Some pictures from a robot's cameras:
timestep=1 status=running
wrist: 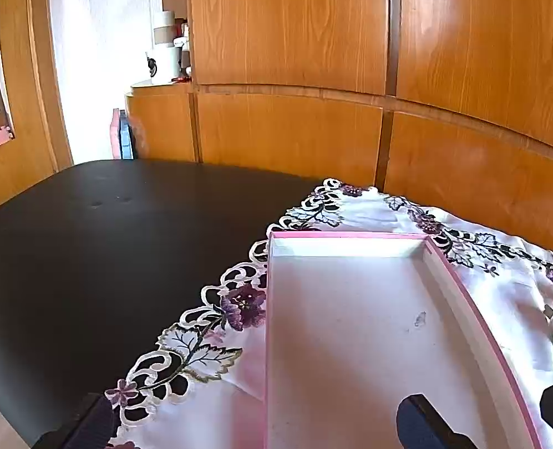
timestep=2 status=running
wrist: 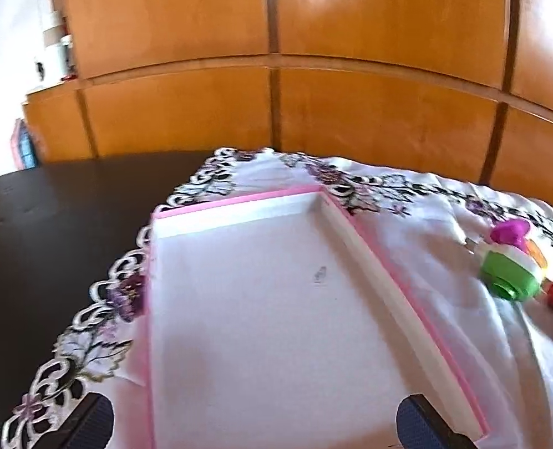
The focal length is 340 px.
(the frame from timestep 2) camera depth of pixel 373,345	232 mm
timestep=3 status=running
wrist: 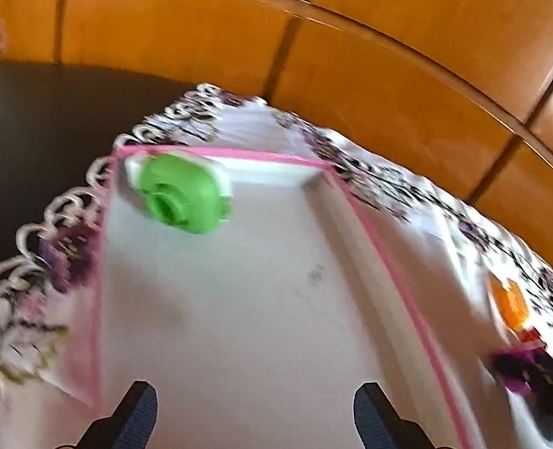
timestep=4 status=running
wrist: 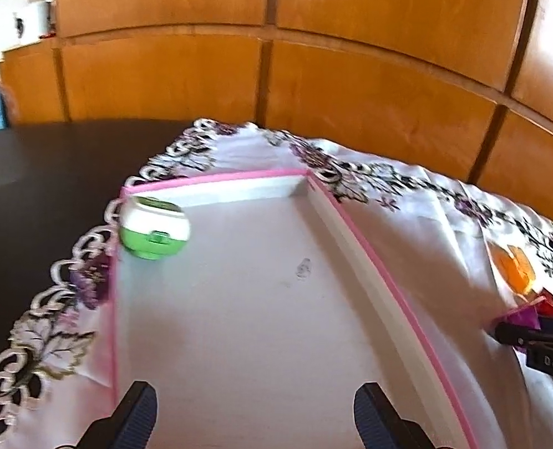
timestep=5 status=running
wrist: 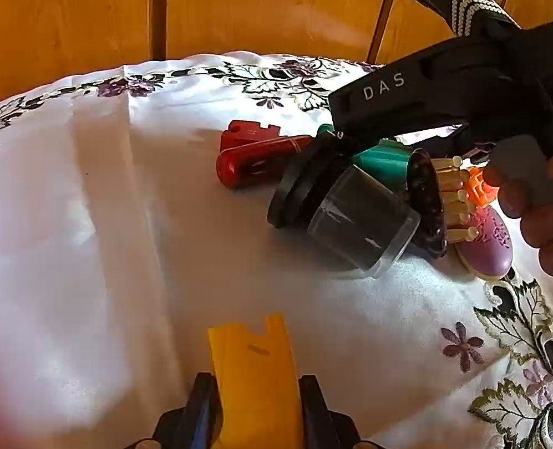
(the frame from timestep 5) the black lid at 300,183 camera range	157 mm
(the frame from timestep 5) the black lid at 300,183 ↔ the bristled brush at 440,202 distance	73 mm
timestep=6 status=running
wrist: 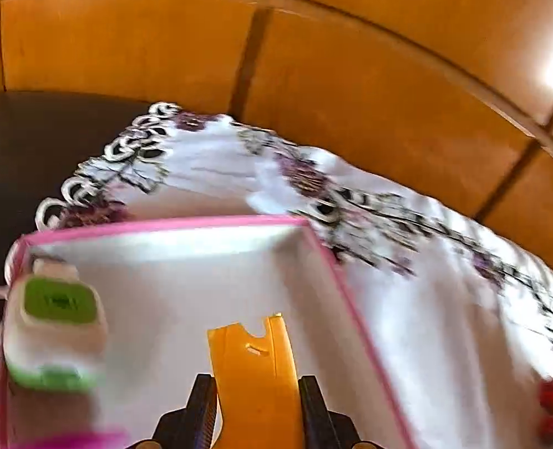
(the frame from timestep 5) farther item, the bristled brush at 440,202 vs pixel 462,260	pixel 462,260
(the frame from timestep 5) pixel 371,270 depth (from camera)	162 mm
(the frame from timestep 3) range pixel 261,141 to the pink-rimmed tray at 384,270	204 mm
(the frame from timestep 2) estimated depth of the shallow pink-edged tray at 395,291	249 mm
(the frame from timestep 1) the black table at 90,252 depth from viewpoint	408 mm
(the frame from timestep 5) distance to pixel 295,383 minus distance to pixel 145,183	-95 mm
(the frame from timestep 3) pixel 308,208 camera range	299 mm
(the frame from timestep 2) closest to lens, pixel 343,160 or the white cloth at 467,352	the white cloth at 467,352
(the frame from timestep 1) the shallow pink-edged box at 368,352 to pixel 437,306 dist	102 mm
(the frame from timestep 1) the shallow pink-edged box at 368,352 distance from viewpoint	259 mm
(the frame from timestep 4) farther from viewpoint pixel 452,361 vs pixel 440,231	pixel 440,231
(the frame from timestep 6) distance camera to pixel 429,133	396 mm
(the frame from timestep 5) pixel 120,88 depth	299 mm
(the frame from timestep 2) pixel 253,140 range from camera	592 mm
